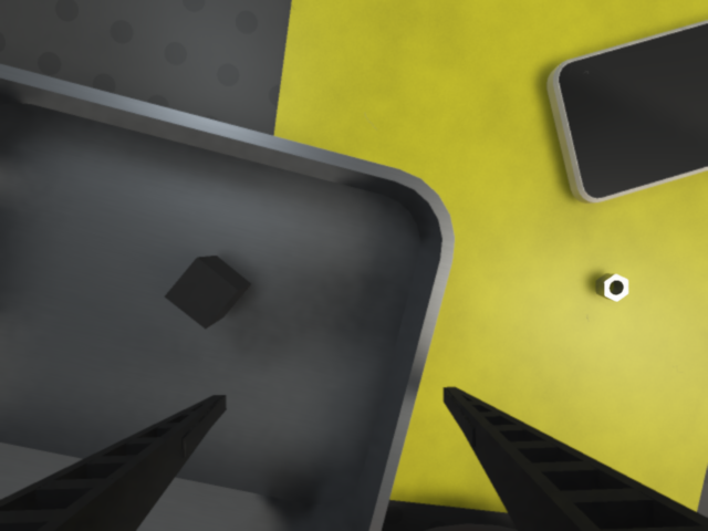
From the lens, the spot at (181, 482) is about 0.18 meters away.
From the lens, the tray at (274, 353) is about 0.18 meters away.
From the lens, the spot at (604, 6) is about 0.18 meters away.
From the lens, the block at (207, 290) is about 0.15 meters away.
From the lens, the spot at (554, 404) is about 0.19 meters away.
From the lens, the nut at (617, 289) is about 0.18 meters away.
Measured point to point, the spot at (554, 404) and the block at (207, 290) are 0.20 meters apart.
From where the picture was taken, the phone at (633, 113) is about 0.17 meters away.
